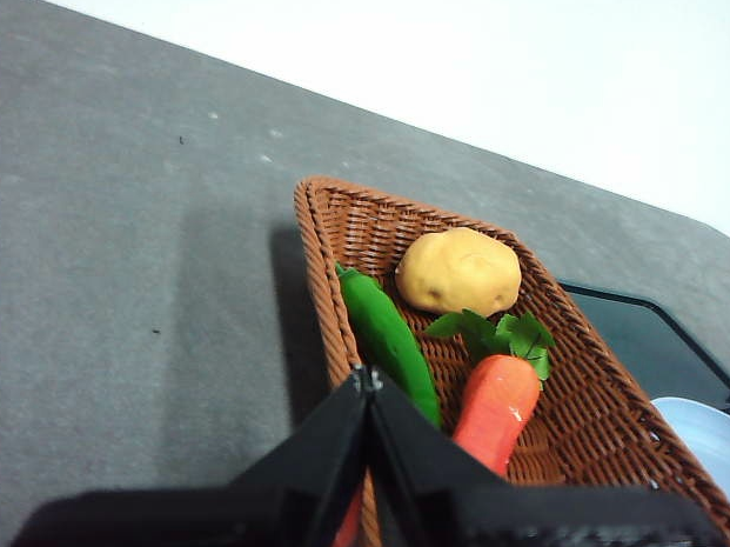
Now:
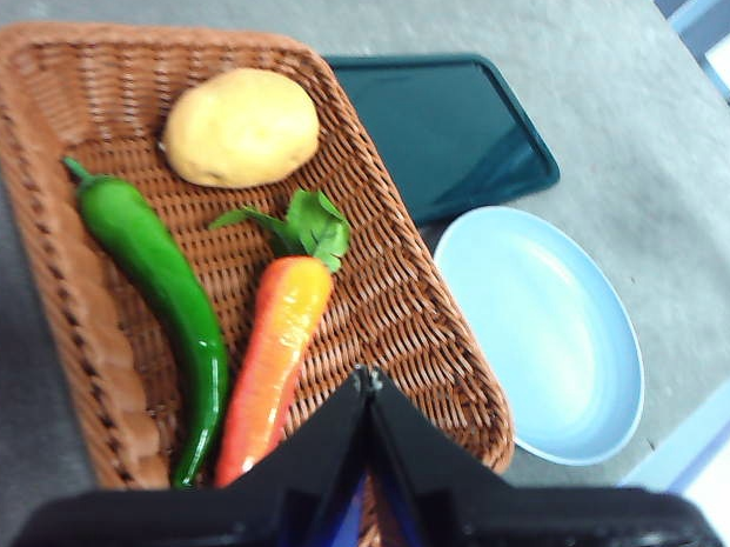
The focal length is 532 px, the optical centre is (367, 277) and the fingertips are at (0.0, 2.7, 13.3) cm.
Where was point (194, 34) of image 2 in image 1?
[429, 209]
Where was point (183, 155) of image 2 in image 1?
[416, 272]
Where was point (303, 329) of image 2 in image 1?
[514, 409]
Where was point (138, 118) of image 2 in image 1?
[375, 260]
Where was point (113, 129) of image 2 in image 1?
[355, 265]
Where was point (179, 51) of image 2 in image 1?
[417, 216]
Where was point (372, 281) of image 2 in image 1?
[575, 413]
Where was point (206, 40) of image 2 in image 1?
[437, 214]
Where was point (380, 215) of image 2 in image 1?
[582, 352]
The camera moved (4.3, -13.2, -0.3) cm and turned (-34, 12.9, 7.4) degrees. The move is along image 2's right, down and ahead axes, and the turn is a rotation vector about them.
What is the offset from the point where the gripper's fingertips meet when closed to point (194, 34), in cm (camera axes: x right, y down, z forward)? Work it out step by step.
Same point in image 1: (429, 209)
Lens distortion: small
Without the rotation = (429, 209) rotated by (34, -12.9, -7.4) degrees = (267, -193)
Disparity in y = -193 - 34 = -227 px
Pixels from centre = -193 - 277 = -470 px
Depth = (focal length · move down - pixels from centre · move ahead) / disparity = (532 · (-13.2) - (-470) · (-0.3)) / (-227) = (-7022.4 - 141) / (-227) = -7163.4 / (-227) = 31.6 cm
Right of the camera ≈ -10.1 cm
Down from the camera ≈ -14.2 cm
Offset = (right, down, depth) - fingertips = (-10.1, -14.2, 31.6) - (0.0, 2.7, 13.3) = (-10.1, -16.9, 18.3) cm
Between the fingers? no
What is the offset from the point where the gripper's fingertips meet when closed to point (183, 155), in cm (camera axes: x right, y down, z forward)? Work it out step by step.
Same point in image 1: (416, 272)
Lens distortion: small
Without the rotation = (416, 272) rotated by (34, -12.9, -7.4) degrees = (264, -90)
Disparity in y = -90 - 155 = -245 px
Pixels from centre = -90 - 277 = -367 px
Depth = (focal length · move down - pixels from centre · move ahead) / disparity = (532 · (-13.2) - (-367) · (-0.3)) / (-245) = (-7022.4 - 110.1) / (-245) = -7132.5 / (-245) = 29.1 cm
Right of the camera = (x - centre x) · depth / focal length = (183 - 367) · 29.1 / 532 = -10.1 cm
Down from the camera = (y - centre y) · depth / focal length = (155 - 277) · 29.1 / 532 = -6.7 cm
Offset = (right, down, depth) - fingertips = (-10.1, -6.7, 29.1) - (0.0, 2.7, 13.3) = (-10.1, -9.4, 15.8) cm
Between the fingers? no
